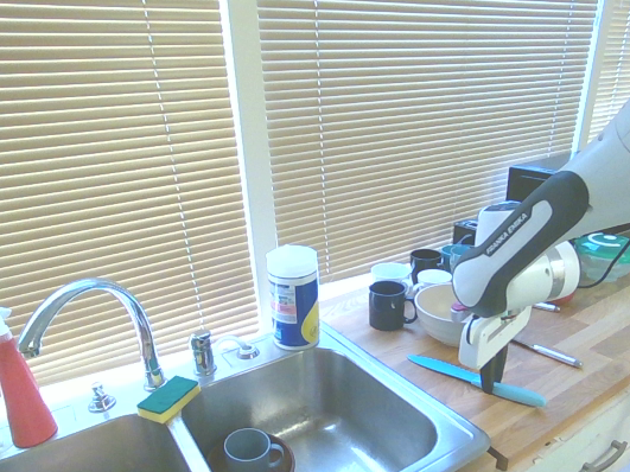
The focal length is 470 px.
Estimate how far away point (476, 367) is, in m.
0.763
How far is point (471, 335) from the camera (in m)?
0.752
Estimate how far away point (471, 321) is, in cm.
74.5
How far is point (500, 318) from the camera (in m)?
0.784
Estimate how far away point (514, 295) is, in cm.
63.2
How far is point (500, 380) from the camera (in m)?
0.872
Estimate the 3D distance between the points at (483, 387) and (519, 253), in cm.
37.9
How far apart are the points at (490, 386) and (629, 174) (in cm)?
48.3
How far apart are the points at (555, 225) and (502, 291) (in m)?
0.128
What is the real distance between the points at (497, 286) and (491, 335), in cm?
19.9
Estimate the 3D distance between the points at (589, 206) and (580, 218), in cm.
1.5
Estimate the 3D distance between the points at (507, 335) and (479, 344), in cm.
10.2
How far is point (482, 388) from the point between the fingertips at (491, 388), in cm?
2.6
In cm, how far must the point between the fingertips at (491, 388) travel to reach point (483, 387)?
2.8
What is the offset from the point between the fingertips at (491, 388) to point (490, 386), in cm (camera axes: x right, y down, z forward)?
-1.4, -1.1, -3.1
